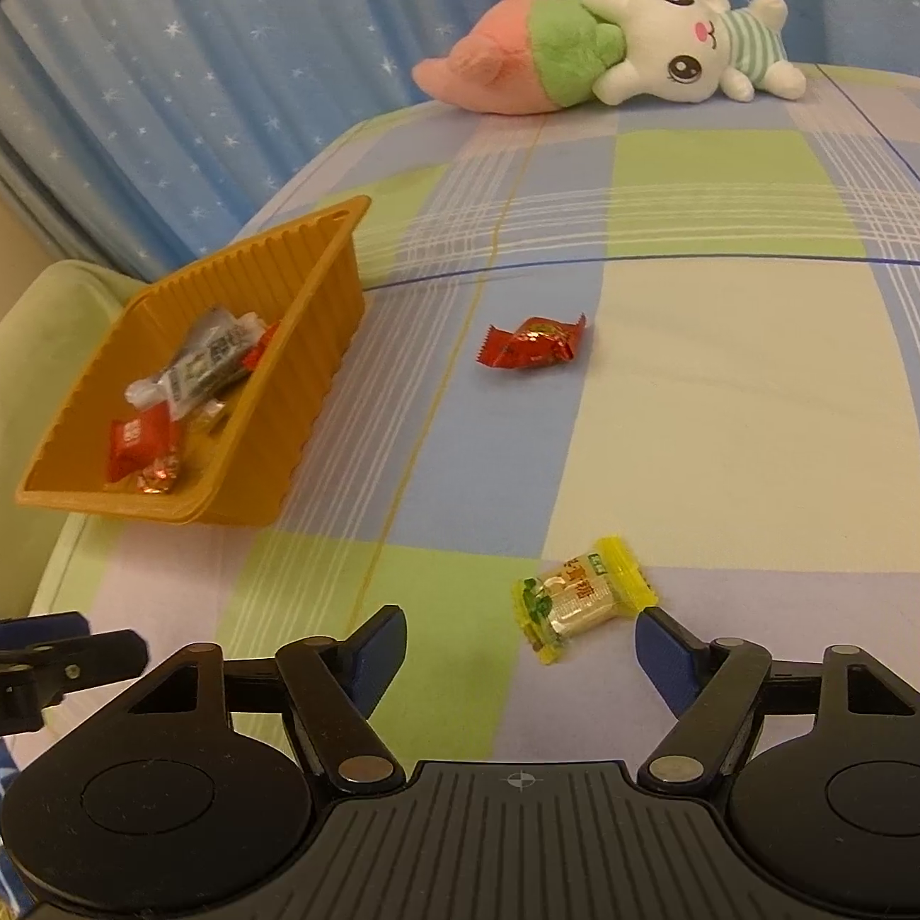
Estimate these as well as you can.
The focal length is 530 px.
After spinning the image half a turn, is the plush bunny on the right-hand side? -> no
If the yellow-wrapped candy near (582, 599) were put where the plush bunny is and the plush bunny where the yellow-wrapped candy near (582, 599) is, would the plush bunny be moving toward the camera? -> yes
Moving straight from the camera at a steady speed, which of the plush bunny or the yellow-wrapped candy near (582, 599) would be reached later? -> the plush bunny
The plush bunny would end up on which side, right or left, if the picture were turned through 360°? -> right
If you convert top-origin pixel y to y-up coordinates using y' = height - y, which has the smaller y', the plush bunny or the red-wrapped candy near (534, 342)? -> the red-wrapped candy
